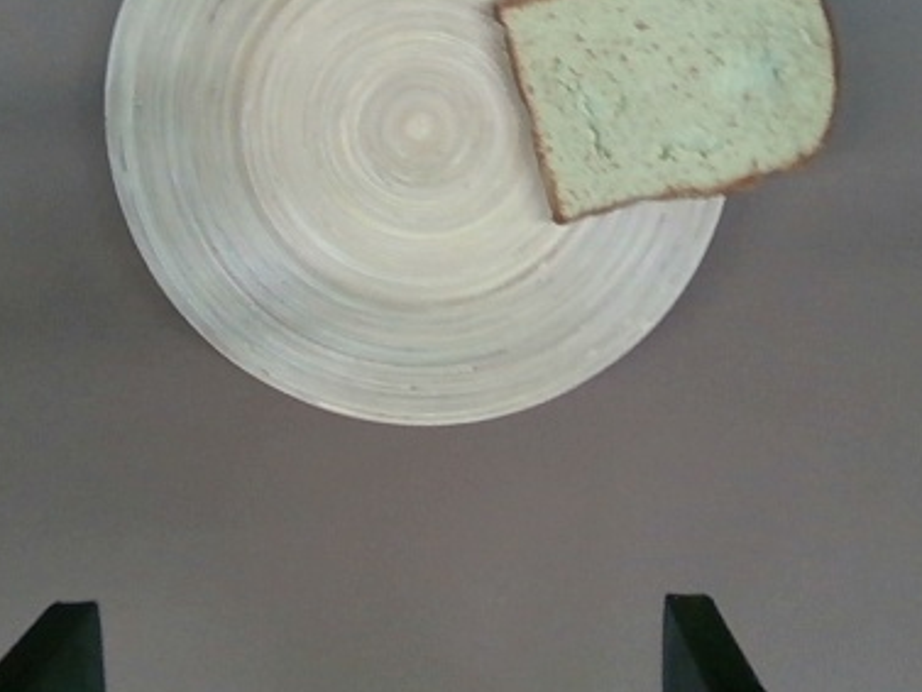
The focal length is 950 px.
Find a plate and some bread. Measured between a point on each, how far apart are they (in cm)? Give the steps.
Plate: pixel (328, 184), depth ≈ 49.3 cm
Bread: pixel (676, 77), depth ≈ 42.9 cm
Offset across the image ≈ 17.1 cm
Depth offset = 49.3 − 42.9 = 6.4 cm
Straight-line distance = √(offset across the image² + depth offset²) = √(17.1² + 6.4²) = 18.3 cm
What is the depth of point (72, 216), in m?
0.508
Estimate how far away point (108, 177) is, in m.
0.502
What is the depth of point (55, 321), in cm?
52.7
